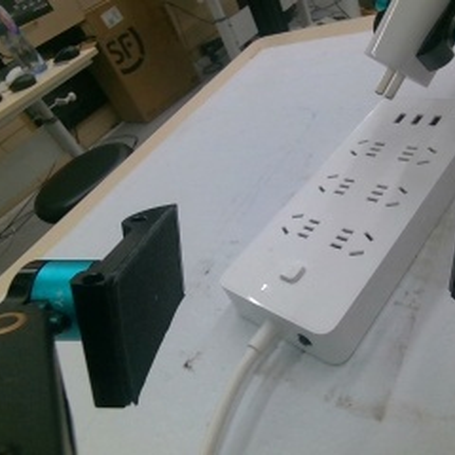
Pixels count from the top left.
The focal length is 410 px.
Prompt: How wide must the gripper open to fit around the white plastic power strip @ (359, 222)? In centimetres, please.
Response: Approximately 8.9 centimeters

Prompt: Say the depth of the white plastic power strip @ (359, 222). In centimetres, please.
Response: Approximately 24.6 centimeters

